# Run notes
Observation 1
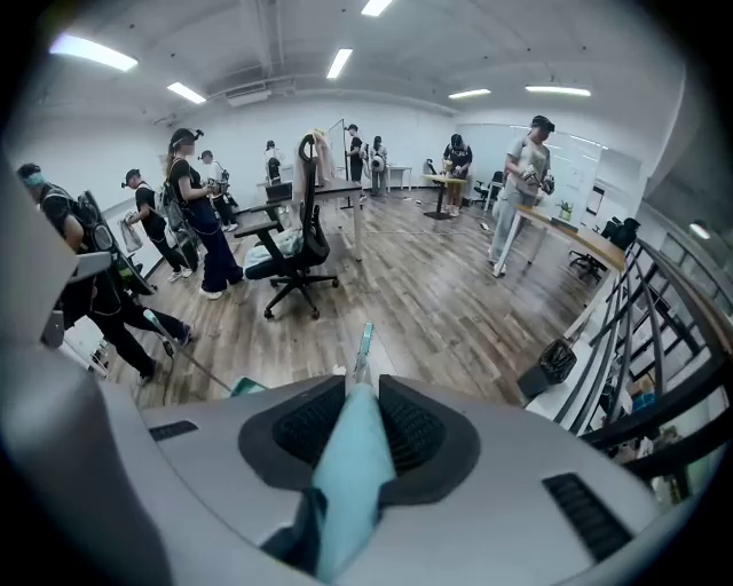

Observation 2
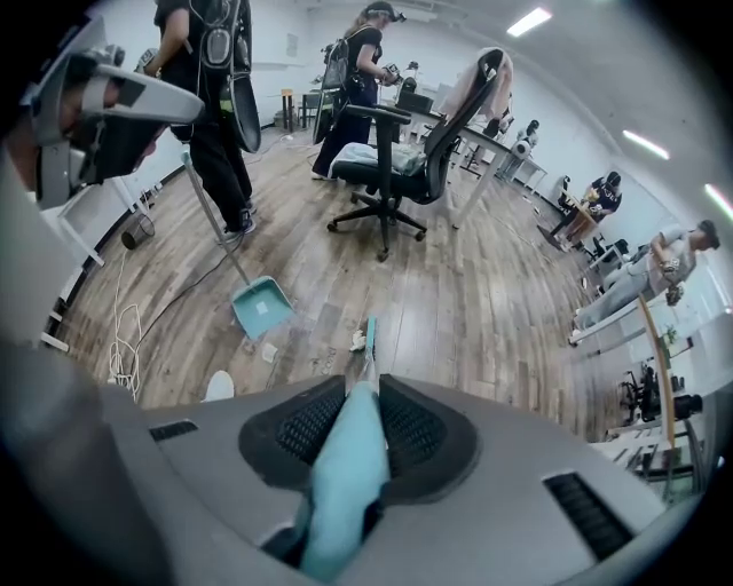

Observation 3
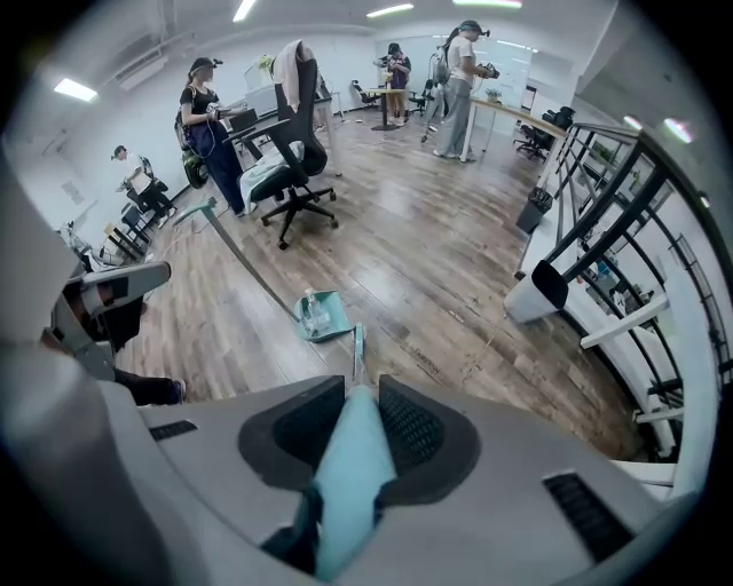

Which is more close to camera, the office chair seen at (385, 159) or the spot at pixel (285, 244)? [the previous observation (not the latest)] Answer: office chair seen at (385, 159)
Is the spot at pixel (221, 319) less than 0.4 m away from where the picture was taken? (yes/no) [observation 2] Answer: No.
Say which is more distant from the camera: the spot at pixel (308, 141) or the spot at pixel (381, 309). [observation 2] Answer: spot at pixel (308, 141)
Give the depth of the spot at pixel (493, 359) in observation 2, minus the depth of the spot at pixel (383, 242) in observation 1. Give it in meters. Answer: -1.37
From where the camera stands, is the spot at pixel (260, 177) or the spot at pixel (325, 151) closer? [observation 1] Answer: spot at pixel (325, 151)
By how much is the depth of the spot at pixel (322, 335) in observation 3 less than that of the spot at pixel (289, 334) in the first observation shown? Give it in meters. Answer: 0.35
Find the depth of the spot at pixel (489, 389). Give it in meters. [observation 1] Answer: 0.79
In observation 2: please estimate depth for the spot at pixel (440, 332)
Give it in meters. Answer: 0.84
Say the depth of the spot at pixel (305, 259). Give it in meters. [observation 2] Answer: 0.96
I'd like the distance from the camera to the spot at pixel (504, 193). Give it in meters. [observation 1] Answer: 1.32
